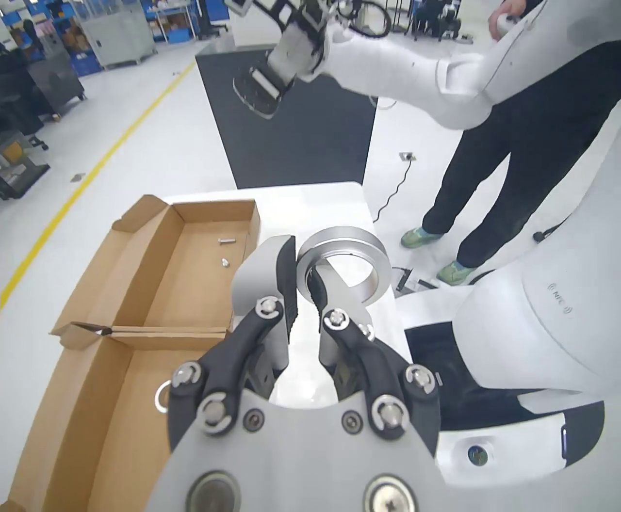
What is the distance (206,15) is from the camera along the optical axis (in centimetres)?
463.4

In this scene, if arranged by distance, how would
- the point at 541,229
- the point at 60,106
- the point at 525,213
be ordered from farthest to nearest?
the point at 60,106
the point at 541,229
the point at 525,213

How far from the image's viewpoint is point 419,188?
1719mm

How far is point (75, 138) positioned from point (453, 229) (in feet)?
12.815

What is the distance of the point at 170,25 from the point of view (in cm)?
454.4

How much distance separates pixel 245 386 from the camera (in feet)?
0.239

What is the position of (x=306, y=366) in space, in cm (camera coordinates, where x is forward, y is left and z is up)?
(39.5, -0.7, -18.4)

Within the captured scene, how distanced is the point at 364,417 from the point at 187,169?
2.325 m

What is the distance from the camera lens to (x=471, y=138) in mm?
876

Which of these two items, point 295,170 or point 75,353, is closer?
point 75,353

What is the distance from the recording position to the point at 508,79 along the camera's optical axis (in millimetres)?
340

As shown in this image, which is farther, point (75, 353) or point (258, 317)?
point (75, 353)

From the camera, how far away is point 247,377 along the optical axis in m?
0.073

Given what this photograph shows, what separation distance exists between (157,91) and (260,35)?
11.022 ft

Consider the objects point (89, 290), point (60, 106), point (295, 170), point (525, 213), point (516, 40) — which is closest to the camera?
point (516, 40)

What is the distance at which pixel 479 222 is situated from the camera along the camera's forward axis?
1.492m

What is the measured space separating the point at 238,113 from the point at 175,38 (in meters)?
6.192

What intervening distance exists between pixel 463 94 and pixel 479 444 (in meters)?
0.816

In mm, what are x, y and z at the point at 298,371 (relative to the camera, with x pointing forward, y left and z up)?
(392, 8, -191)

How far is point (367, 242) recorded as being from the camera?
118 millimetres

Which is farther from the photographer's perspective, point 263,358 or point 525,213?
point 525,213

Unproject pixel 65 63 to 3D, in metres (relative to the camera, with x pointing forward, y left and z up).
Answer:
(2.824, 3.342, 2.760)

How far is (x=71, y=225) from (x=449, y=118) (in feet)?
7.682
